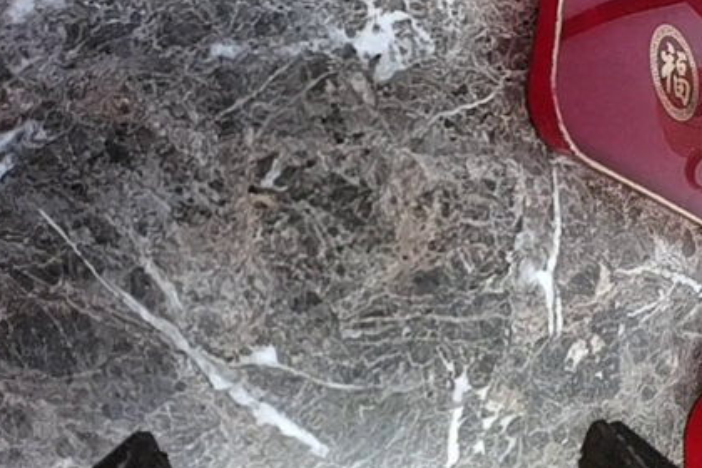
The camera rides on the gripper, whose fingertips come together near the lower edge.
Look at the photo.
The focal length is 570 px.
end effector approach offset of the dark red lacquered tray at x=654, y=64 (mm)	216
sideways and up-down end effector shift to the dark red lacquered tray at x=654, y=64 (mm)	152 right / 20 up
